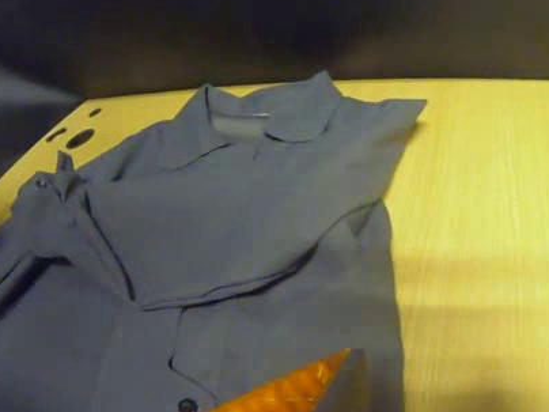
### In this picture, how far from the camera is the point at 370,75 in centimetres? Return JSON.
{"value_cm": 52.4}

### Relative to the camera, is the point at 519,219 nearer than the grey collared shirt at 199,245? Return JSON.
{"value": true}

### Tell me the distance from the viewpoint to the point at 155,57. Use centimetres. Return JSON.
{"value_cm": 61.2}

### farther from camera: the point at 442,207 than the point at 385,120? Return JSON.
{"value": false}

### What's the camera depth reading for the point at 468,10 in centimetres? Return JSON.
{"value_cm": 38.4}

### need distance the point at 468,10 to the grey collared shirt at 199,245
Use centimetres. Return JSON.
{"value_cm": 37.4}

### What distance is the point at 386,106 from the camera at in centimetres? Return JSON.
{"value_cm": 41.1}

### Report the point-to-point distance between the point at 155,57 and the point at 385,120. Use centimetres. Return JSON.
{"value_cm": 39.6}

